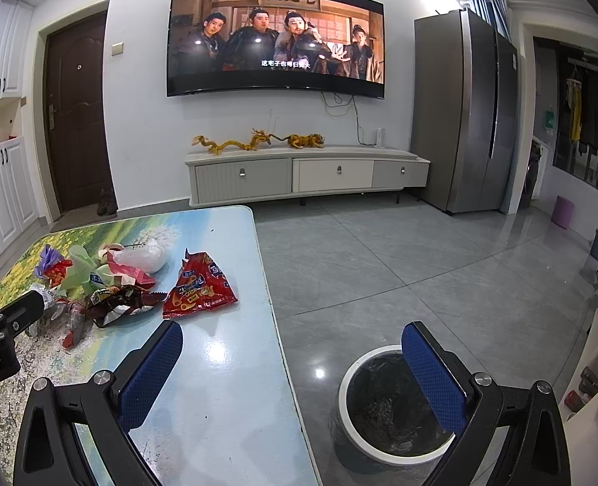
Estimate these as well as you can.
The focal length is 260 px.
- i need the depth for the point at (163, 309)
- 26.2 cm.
- Camera-wise, the point at (201, 332) or the point at (348, 332), which is closer?
- The point at (201, 332).
- Depth to the point at (272, 42), please.
- 128.2 cm.
